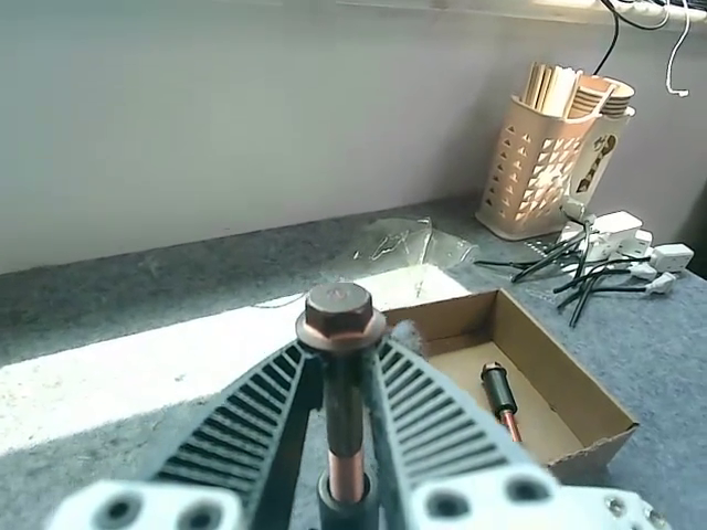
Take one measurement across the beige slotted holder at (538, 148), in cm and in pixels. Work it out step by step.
Physical size ≈ 15.3 cm
Opposite edges: (513, 240), (551, 116)
Size in pixels = √((551 - 513)² + (240 - 116)²) = 130 px
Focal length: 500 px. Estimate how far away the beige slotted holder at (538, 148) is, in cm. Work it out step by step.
Distance = focal length × physical size / size in pixels = 500 × 15.3 / 130 = 58.8 cm
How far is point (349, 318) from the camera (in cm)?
11.1
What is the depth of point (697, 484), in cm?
36.3
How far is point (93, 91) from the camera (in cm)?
40.2
